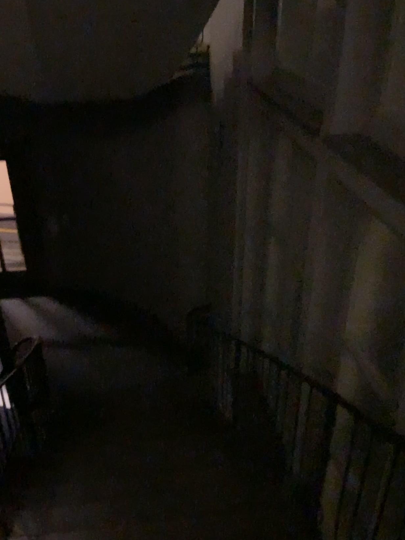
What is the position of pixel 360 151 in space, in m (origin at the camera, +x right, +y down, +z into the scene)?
(0.72, -0.54, 2.44)

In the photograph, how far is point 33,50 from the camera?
342 cm

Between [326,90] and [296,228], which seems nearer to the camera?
[326,90]

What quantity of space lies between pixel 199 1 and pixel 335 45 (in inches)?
41.4

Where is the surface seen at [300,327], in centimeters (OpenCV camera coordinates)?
(72, 42, 386)

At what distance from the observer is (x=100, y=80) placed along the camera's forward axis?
4138 mm

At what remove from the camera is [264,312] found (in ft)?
14.9

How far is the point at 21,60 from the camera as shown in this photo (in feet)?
11.8

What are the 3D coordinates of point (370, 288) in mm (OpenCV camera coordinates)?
(916, 99, 2902)

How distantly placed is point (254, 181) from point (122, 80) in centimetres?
133

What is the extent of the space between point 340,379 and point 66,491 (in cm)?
189

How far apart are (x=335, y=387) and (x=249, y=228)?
6.06 feet

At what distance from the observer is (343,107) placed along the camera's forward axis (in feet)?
8.39

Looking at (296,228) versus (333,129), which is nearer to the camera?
(333,129)

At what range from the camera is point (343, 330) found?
10.3ft

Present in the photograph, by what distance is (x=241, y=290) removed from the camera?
16.2ft

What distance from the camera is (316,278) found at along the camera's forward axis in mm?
3027

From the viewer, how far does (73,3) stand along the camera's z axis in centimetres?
287

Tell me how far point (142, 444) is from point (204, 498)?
3.55 feet

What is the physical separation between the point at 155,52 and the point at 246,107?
34.6 inches
